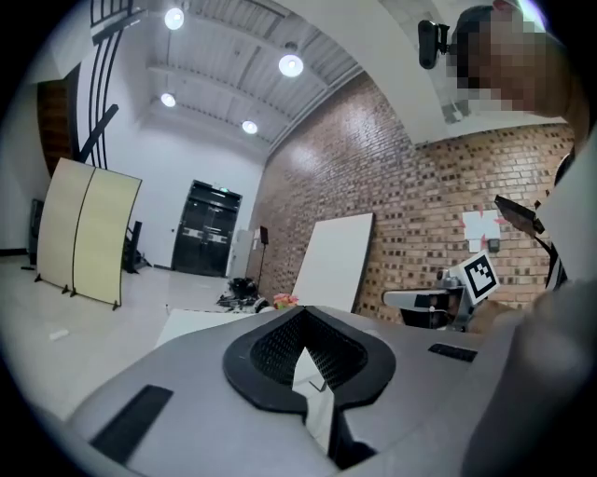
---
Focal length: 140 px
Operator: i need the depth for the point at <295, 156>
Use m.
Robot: Maybe 3.42 meters.
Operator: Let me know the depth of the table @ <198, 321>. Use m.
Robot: Looks like 0.58 meters.
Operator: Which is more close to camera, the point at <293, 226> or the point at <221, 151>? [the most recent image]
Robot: The point at <293, 226> sits closer.
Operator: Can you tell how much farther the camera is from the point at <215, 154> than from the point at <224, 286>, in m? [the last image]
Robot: by 0.81 meters
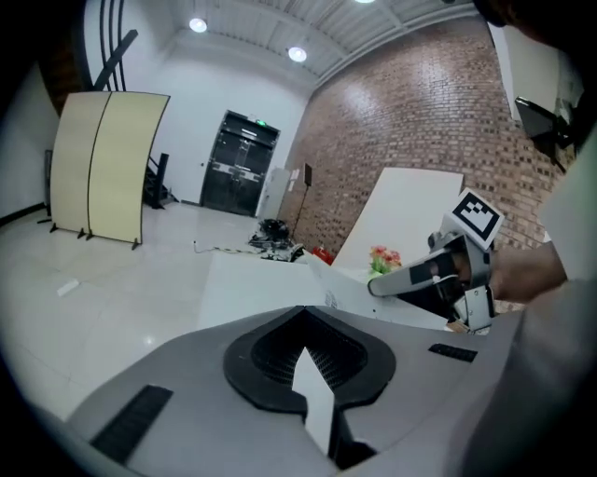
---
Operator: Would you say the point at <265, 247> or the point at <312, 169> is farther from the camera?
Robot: The point at <312, 169> is deeper.
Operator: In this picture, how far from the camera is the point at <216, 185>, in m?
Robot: Close to 4.11 meters.
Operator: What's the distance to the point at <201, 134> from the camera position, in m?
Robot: The camera is 3.22 meters from the point at <201, 134>.
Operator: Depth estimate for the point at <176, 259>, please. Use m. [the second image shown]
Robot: About 1.37 meters from the camera.
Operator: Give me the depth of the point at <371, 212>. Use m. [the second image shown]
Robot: It's 1.42 meters away.
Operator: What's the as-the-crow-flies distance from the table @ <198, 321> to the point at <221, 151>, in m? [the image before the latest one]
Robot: It comes to 6.23 meters.
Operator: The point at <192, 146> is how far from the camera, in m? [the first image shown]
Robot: I'd estimate 3.96 meters.
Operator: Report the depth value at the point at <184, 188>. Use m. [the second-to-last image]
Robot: I'd say 3.95 meters.
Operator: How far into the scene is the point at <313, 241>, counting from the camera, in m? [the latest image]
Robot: Roughly 2.54 meters from the viewpoint.
